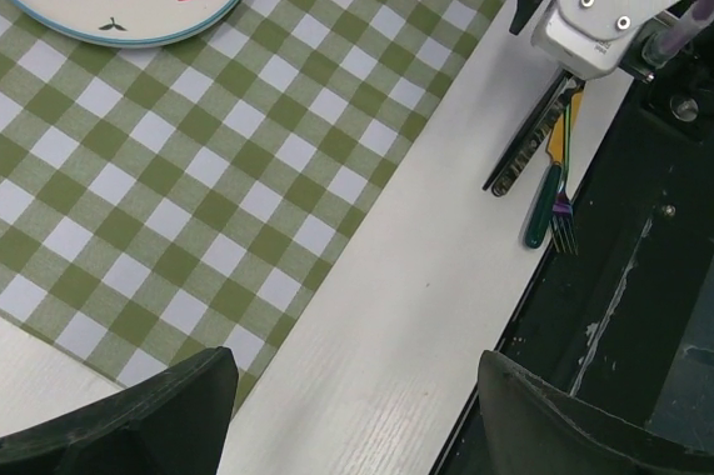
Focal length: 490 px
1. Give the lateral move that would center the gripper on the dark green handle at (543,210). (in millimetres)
145 millimetres to the right
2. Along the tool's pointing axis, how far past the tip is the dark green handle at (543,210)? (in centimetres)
23.4 centimetres
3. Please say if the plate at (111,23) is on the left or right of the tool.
left
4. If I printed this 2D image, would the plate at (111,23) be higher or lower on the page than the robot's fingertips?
higher
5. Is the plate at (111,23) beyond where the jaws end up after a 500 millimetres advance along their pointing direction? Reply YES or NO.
NO
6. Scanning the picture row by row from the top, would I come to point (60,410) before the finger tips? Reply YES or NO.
NO
